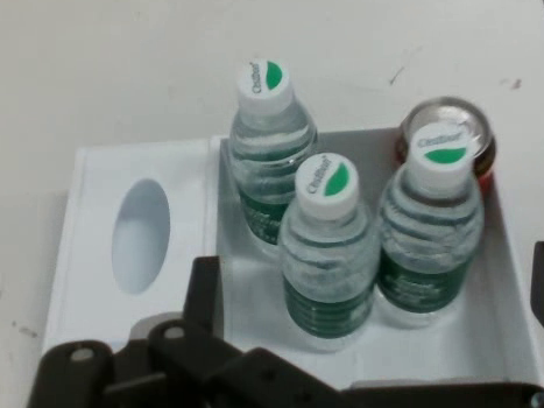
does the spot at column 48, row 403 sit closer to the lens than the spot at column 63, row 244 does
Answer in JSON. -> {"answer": true}
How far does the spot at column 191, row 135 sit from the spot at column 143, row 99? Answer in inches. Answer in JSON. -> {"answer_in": 2.6}
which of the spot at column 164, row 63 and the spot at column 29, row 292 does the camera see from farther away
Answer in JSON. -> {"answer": "spot at column 164, row 63"}
